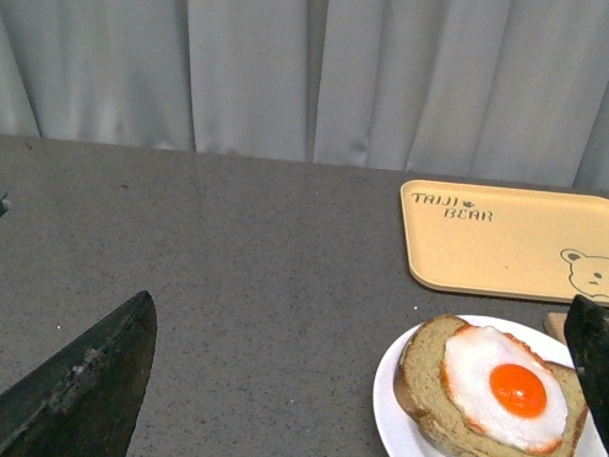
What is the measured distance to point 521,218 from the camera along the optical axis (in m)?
0.657

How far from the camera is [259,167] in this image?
0.744 metres

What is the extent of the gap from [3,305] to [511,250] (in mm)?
563

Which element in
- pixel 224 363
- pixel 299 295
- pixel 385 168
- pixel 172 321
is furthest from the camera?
pixel 385 168

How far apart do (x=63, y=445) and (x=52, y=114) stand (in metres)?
0.827

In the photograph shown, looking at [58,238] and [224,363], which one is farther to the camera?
[58,238]

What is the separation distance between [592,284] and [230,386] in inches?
16.39

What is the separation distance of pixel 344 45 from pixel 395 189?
0.692 feet

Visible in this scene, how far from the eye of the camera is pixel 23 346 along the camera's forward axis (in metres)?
0.441

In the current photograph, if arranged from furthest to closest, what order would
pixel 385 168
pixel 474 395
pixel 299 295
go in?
pixel 385 168
pixel 299 295
pixel 474 395

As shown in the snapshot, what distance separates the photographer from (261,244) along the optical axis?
0.583 metres

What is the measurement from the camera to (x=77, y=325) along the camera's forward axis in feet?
1.524

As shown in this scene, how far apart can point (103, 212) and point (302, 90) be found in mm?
316

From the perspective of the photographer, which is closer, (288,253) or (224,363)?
(224,363)

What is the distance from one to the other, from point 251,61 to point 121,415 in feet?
2.135

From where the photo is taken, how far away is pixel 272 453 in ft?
1.194

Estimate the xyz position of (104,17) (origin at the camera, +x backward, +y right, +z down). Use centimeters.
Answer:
(-67.8, -27.9, -29.5)

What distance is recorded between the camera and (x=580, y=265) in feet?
1.891

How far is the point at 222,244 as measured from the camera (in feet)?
1.903

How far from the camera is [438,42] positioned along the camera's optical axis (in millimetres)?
633

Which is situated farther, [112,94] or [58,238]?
[112,94]

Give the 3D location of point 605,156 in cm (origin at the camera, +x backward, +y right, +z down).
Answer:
(-72.0, 45.3, -10.8)

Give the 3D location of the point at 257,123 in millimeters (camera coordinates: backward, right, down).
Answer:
(-734, -70, -158)
